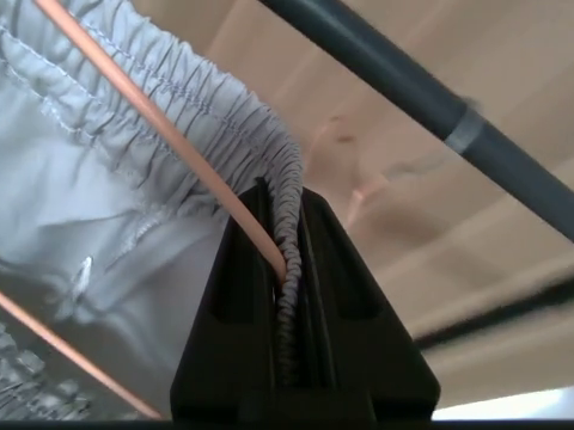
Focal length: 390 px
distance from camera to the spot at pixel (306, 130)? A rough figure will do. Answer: Around 53 centimeters.
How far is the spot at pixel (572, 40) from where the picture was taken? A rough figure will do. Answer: I'd say 42 centimeters.
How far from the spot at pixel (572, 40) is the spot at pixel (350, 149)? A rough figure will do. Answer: Straight line: 25 centimeters.
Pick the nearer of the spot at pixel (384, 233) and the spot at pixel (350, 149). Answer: It's the spot at pixel (350, 149).
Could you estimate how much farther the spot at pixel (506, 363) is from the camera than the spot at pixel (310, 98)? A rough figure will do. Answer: by 51 centimeters
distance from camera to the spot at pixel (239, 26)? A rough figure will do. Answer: About 42 centimeters.
